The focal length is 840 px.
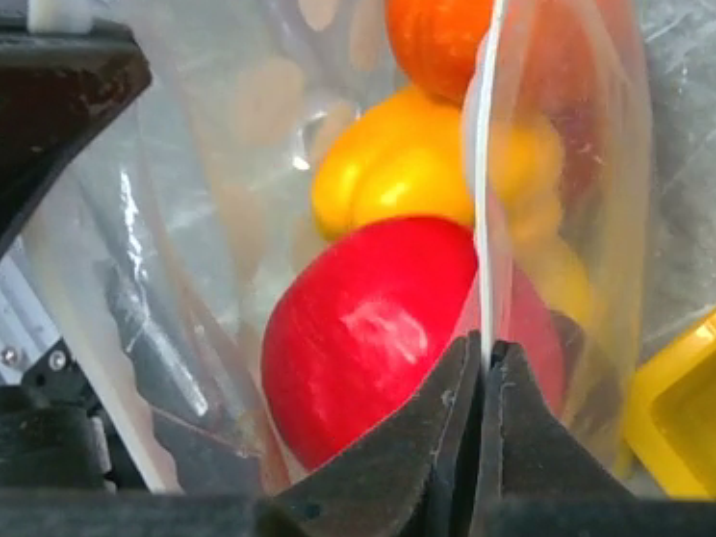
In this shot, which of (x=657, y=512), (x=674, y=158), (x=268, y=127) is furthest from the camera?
(x=268, y=127)

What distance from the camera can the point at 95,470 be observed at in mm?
334

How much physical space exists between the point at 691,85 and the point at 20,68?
0.916 feet

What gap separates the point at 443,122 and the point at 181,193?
22.5cm

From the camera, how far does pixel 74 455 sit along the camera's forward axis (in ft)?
1.072

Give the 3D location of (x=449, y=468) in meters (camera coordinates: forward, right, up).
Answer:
(0.089, 0.010, -0.021)

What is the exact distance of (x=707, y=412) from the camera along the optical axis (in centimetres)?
32.4

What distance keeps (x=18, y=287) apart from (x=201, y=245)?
0.113 m

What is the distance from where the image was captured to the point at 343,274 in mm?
210

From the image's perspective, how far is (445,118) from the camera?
0.861 ft

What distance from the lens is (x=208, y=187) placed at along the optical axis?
450mm

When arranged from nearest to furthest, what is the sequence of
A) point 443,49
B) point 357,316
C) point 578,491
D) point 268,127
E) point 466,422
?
point 578,491
point 466,422
point 357,316
point 443,49
point 268,127

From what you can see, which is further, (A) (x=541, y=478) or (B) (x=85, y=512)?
(A) (x=541, y=478)

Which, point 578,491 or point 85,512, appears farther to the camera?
point 578,491

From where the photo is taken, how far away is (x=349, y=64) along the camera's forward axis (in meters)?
0.424

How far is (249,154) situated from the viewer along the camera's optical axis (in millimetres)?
445

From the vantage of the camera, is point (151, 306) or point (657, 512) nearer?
point (657, 512)

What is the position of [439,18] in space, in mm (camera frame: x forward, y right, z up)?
(247, 25, 75)

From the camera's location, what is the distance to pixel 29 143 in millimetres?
186

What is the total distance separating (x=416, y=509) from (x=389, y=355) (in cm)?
12.0

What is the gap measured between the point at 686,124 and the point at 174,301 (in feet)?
0.872

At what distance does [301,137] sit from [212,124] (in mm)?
50

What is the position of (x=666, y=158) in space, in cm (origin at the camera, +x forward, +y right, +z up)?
(35.2, 13.6, 4.9)
